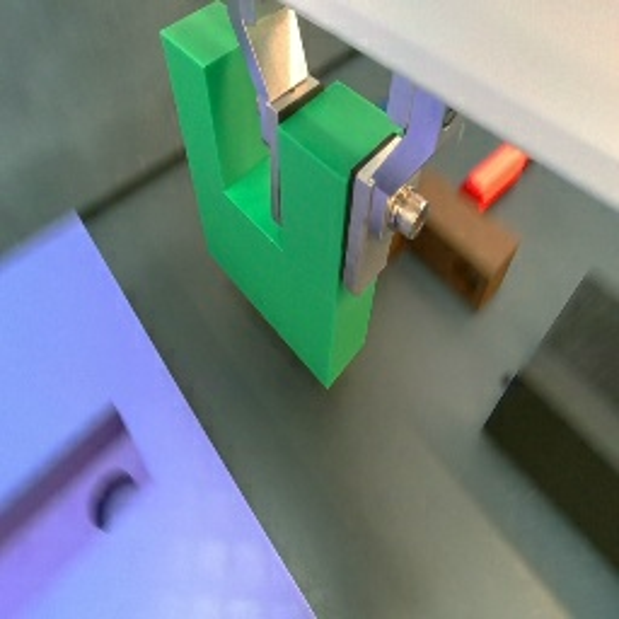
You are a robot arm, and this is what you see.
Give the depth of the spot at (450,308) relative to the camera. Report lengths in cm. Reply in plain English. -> From where the picture was taken, the spot at (450,308) is about 24.5 centimetres away.
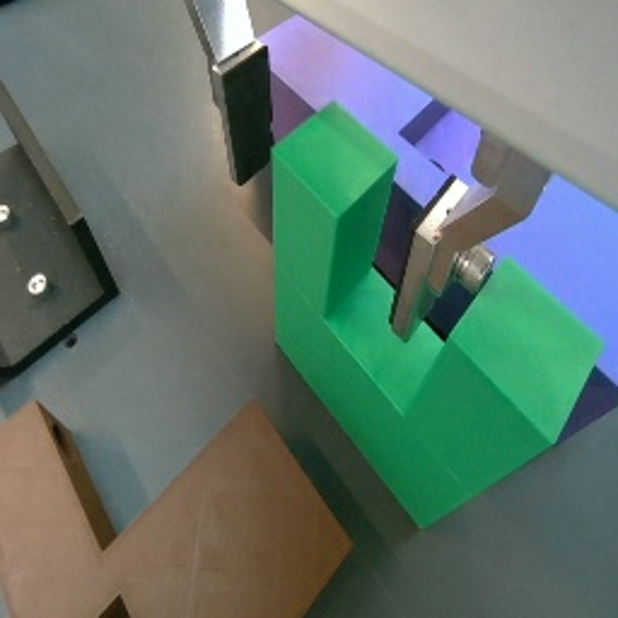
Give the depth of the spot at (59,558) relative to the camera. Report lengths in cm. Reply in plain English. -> From where the picture was taken, the spot at (59,558) is about 13.3 centimetres away.
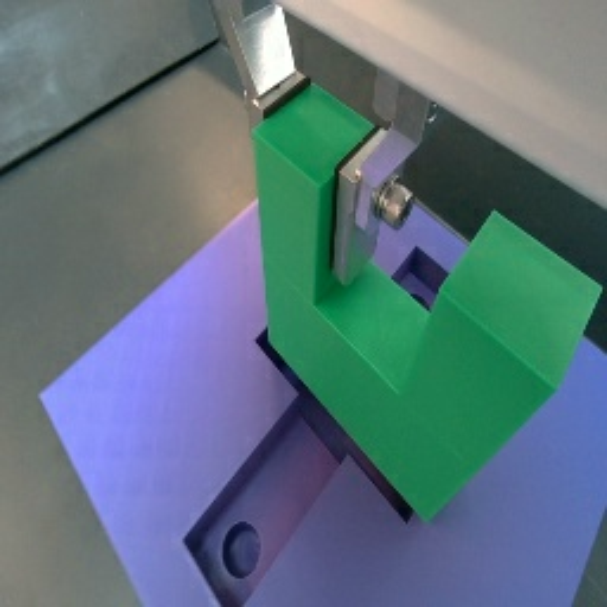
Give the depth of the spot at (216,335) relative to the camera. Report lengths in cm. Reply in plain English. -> From where the picture was taken, the spot at (216,335) is about 21.0 centimetres away.
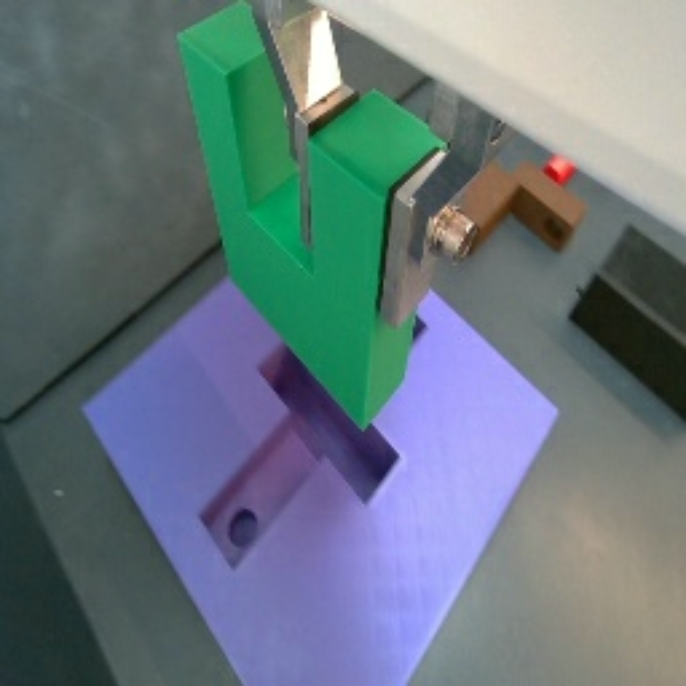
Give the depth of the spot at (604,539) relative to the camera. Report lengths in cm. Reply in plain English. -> From where the picture was taken, the spot at (604,539) is about 30.7 centimetres away.
